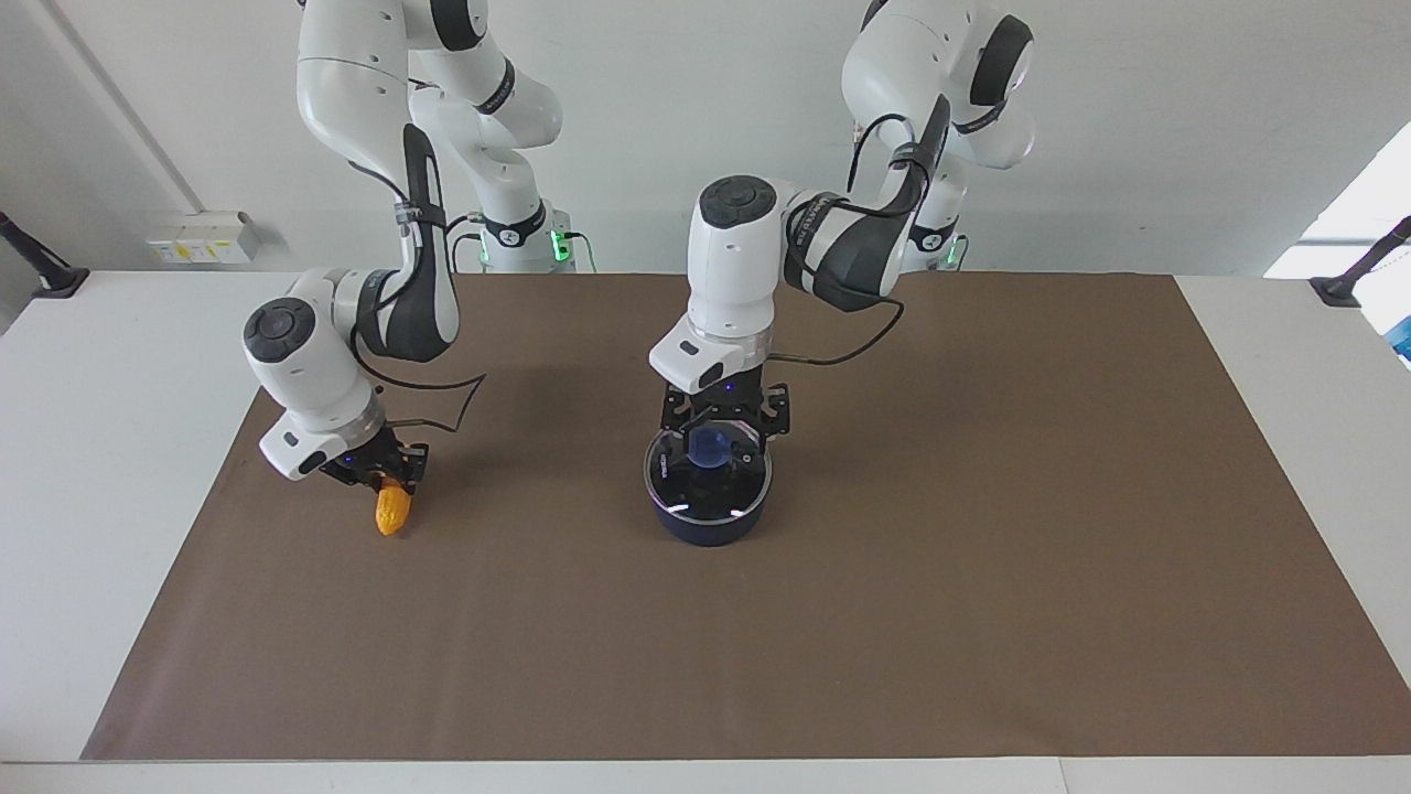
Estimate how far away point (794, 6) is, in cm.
148.0
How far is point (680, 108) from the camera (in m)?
1.672
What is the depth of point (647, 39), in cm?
153.0
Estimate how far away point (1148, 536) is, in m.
0.945
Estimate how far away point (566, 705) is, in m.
0.807
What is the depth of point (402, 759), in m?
0.773
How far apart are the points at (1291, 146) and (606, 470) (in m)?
2.005
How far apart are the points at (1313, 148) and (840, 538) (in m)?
1.858
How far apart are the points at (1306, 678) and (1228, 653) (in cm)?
9.0
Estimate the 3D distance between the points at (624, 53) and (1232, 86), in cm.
147.7
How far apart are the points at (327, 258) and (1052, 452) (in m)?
1.992
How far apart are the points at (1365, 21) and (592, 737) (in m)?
2.170
